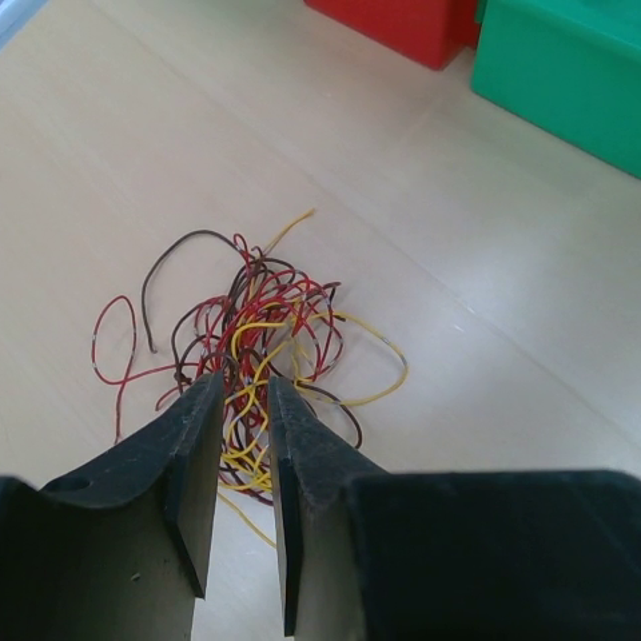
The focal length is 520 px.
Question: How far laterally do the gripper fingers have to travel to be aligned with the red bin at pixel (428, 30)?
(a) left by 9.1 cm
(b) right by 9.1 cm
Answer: (b) right by 9.1 cm

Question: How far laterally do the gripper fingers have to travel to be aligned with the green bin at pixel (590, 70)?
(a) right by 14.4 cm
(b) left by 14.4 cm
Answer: (a) right by 14.4 cm

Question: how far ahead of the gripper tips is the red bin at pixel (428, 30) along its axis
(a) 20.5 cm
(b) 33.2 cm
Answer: (a) 20.5 cm

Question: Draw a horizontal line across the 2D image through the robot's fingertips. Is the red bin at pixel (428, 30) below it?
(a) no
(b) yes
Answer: (a) no

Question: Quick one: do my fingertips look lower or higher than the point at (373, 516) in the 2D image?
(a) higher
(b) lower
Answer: (a) higher

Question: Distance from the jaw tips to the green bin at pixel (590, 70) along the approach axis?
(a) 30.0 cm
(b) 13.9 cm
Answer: (b) 13.9 cm

